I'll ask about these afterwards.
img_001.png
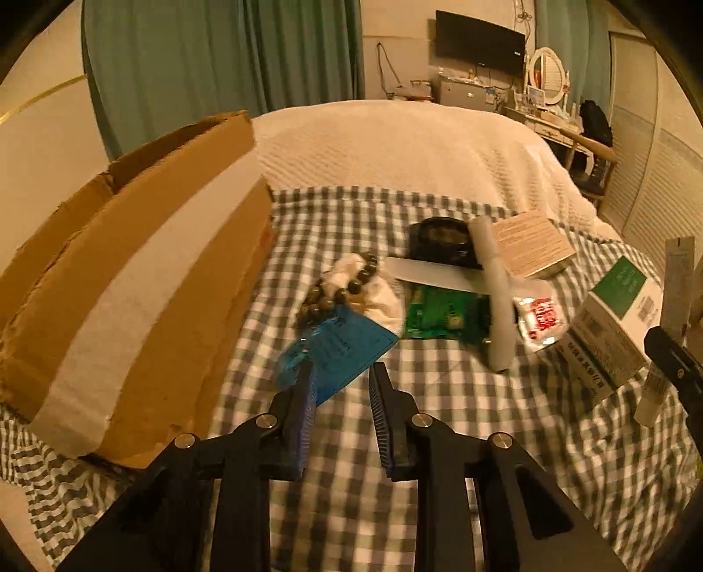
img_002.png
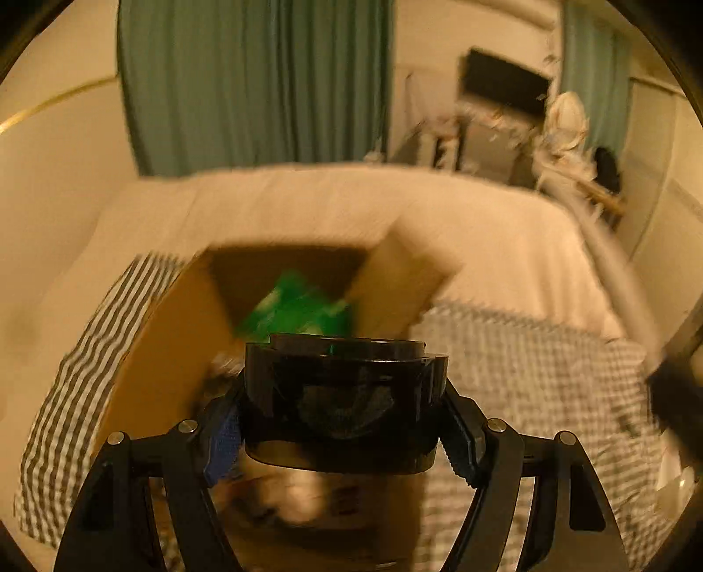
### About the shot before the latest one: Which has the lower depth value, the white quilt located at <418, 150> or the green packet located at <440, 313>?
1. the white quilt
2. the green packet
2

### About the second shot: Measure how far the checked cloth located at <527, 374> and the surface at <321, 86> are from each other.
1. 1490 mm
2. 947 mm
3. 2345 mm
3

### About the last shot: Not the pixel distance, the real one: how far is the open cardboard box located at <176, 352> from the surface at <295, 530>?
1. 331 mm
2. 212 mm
2

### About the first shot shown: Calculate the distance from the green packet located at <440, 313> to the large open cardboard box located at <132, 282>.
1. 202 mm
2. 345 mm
1

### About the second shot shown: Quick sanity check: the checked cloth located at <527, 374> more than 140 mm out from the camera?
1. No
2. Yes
2

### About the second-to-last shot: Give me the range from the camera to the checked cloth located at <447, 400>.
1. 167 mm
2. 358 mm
1

